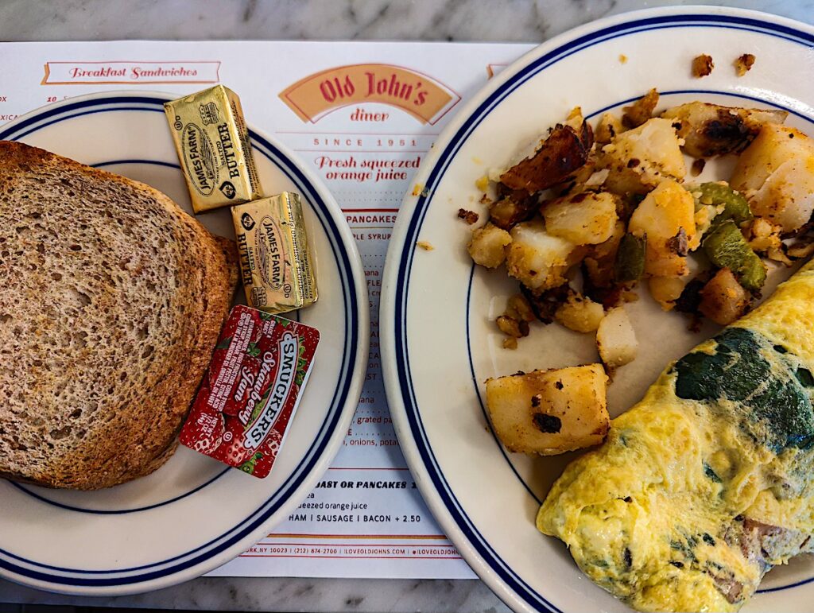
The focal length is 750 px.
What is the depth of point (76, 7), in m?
0.319
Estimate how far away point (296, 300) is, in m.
0.253
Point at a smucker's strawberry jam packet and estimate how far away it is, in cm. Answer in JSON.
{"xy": [251, 389], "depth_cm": 25.4}
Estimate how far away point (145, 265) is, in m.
0.259
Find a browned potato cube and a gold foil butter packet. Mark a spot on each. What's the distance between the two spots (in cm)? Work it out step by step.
Browned potato cube: pixel (549, 409), depth ≈ 24.0 cm
Gold foil butter packet: pixel (214, 149), depth ≈ 25.8 cm
Difference in the image plane ≈ 14.2 cm
Depth difference = 25.8 − 24.0 = 1.8 cm
Total distance = √(difference in the image plane² + depth difference²) = √(14.2² + 1.8²) = 14.3 cm
